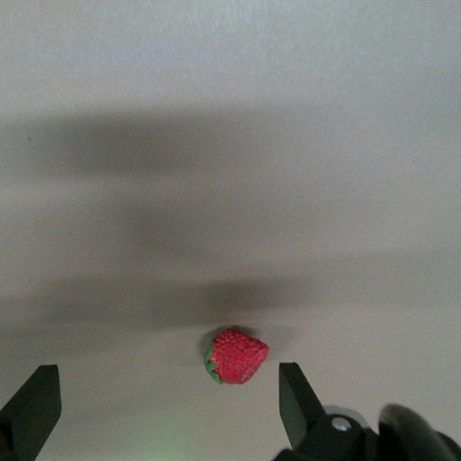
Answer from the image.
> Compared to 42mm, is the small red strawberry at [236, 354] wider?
Nope.
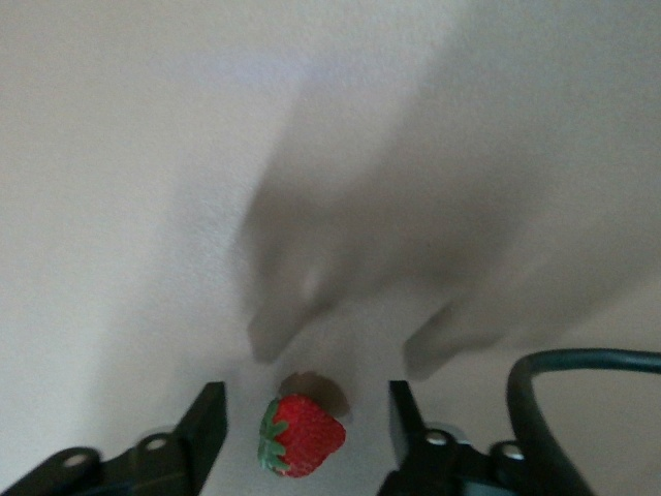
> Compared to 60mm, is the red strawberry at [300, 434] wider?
Nope.
